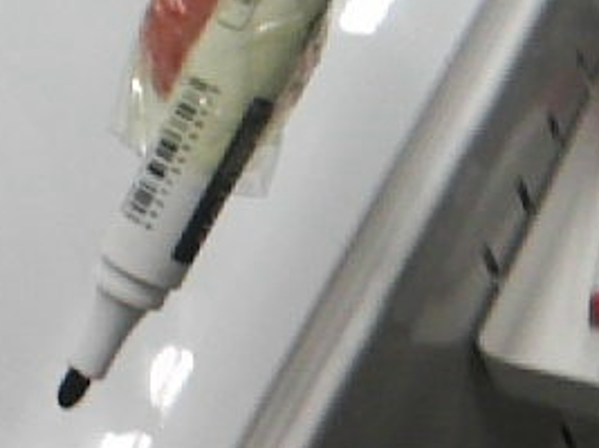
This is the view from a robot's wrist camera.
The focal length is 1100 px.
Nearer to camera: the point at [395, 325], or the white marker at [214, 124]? white marker at [214, 124]
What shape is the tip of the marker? The tip is rounded, like a small bullet.
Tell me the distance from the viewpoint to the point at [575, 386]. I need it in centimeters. 45.9
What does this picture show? An uncapped white marker with a black tip and a barcode, partly covered by clear plastic, is seen over a glossy white surface with a grey edge.
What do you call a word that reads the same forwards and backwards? It is called a palindrome.
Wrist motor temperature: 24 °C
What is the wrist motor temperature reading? 24 °C
